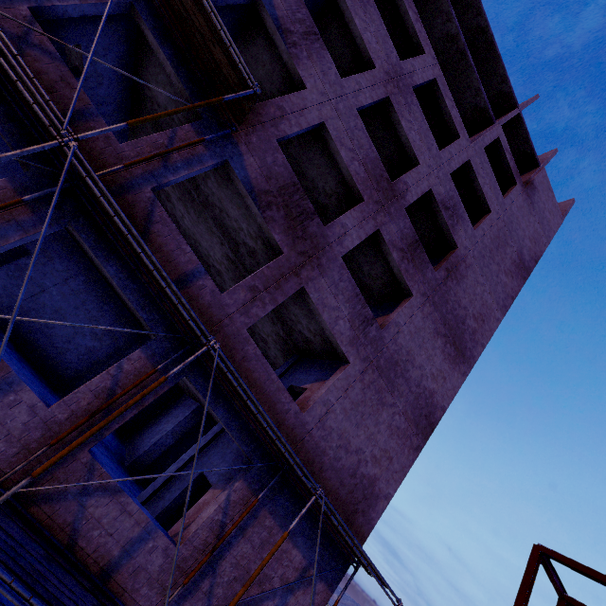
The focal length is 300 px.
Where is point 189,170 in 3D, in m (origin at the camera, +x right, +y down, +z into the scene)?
(-2.81, -3.28, 7.52)

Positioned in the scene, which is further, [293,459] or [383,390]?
[383,390]

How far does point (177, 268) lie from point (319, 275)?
13.4 feet

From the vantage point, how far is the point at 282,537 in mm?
6004

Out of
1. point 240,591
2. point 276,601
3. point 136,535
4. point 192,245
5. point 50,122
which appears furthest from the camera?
point 192,245

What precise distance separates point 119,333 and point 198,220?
603cm

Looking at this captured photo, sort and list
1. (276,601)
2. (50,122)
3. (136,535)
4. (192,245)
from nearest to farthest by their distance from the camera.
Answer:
(50,122)
(136,535)
(276,601)
(192,245)

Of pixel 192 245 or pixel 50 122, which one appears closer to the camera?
pixel 50 122

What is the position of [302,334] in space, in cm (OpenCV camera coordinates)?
(-2, 125, 1191)

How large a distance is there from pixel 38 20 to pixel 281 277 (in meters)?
8.00

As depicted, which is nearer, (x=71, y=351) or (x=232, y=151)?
(x=232, y=151)

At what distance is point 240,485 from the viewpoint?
7395mm

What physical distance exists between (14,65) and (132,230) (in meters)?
2.78

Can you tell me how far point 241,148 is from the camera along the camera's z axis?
8.34 metres

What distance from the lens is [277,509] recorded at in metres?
7.83

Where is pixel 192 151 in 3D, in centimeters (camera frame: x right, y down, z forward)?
(-277, -381, 761)

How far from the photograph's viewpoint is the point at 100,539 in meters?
5.87

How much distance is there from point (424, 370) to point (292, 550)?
23.6ft

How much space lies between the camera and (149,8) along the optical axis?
739 cm

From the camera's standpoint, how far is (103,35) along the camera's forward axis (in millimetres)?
8062

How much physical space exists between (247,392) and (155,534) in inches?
146

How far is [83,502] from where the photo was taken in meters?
5.79

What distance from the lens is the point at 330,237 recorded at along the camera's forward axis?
9.70 meters
